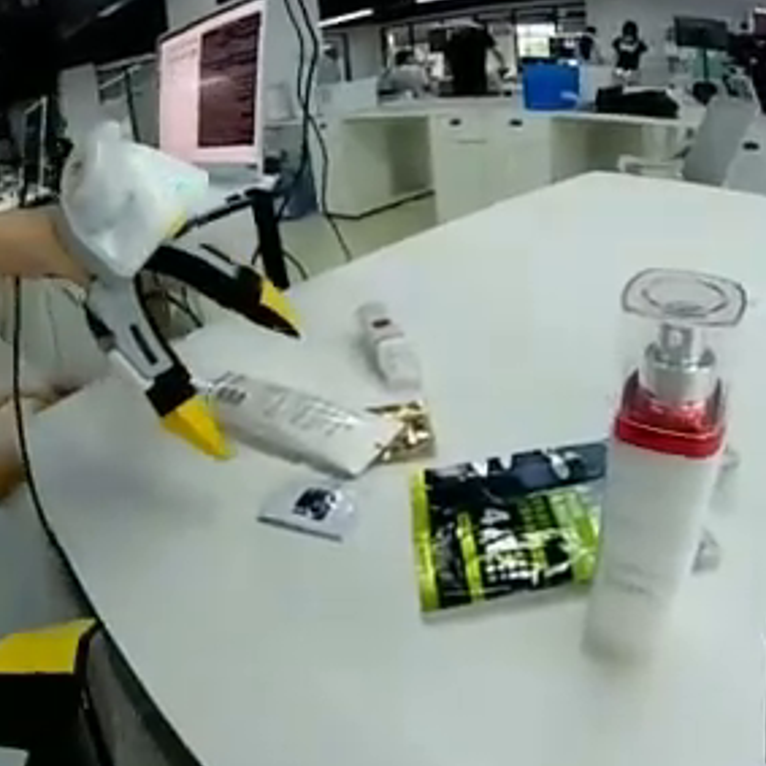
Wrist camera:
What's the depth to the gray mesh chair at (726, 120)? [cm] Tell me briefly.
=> Roughly 180.3 centimetres.
